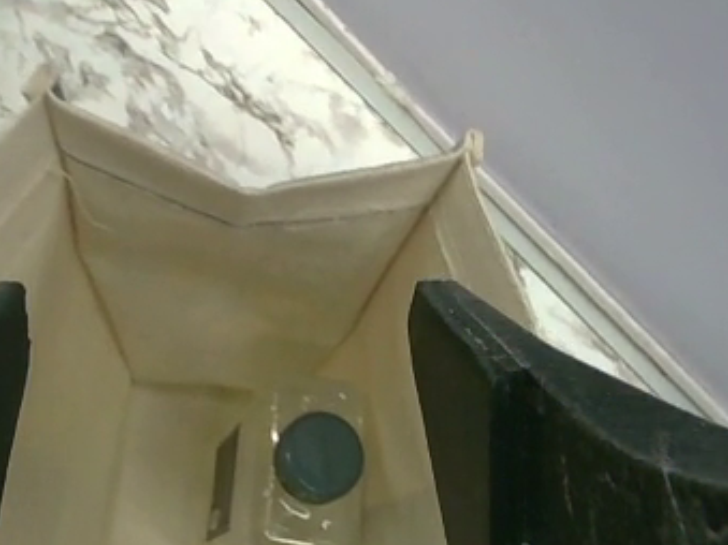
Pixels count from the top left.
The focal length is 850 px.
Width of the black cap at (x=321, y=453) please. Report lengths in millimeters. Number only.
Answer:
36
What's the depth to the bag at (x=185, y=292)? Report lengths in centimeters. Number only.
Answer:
38.2
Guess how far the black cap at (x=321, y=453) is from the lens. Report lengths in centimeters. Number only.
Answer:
34.0
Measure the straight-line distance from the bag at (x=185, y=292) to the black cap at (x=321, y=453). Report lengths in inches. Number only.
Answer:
3.7
